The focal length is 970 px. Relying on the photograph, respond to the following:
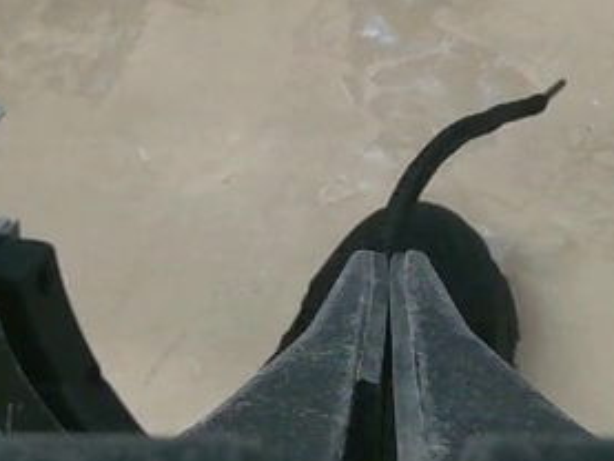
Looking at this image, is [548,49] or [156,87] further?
[156,87]

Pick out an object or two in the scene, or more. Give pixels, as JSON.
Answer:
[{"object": "lace", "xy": [451, 140]}]

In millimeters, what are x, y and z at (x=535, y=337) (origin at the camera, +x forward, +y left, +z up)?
(413, -99, -46)

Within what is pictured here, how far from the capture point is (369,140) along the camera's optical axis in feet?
1.551

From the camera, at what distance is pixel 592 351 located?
0.402m

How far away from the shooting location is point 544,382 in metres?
0.405

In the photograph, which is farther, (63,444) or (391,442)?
(391,442)

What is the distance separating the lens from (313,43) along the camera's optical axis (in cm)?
50.3

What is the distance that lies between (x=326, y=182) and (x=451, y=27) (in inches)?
3.99

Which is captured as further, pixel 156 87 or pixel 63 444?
pixel 156 87

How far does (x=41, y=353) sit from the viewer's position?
256 mm

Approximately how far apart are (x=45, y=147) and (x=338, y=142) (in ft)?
0.555

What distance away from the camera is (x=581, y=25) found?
0.455 metres

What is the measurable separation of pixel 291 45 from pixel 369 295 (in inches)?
15.77

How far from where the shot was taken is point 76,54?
0.556 meters

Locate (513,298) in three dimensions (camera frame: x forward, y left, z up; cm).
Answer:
(40.9, -8.9, -2.9)

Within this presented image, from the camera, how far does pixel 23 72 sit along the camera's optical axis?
0.565m

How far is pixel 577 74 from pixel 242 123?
172mm
